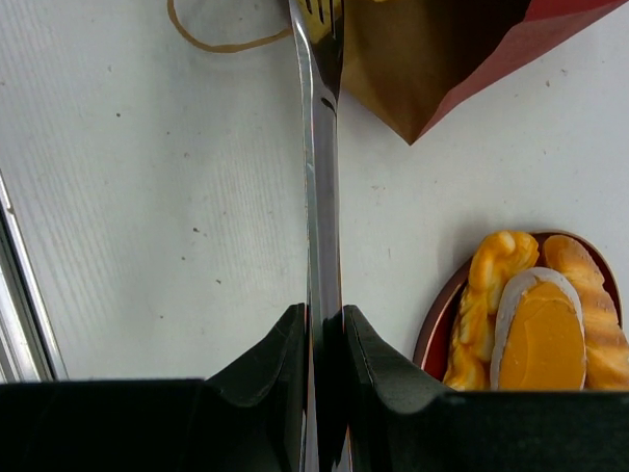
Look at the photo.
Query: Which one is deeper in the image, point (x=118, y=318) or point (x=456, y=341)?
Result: point (x=456, y=341)
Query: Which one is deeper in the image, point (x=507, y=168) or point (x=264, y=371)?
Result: point (x=507, y=168)
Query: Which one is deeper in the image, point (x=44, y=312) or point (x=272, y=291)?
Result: point (x=272, y=291)
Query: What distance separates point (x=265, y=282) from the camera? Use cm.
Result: 33.6 centimetres
